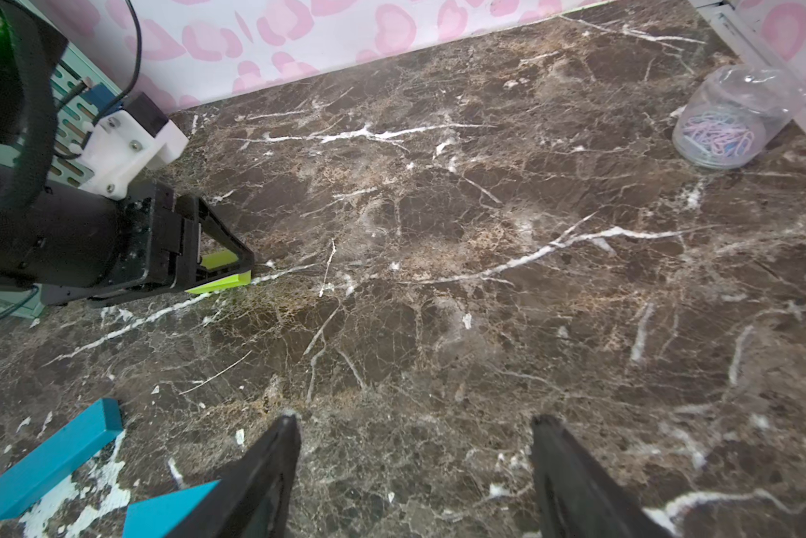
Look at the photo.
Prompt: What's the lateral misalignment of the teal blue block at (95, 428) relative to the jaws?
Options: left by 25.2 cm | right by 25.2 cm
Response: left by 25.2 cm

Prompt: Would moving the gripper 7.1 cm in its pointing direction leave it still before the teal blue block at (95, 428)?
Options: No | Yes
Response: Yes

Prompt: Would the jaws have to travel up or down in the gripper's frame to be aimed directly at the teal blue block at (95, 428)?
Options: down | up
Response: down

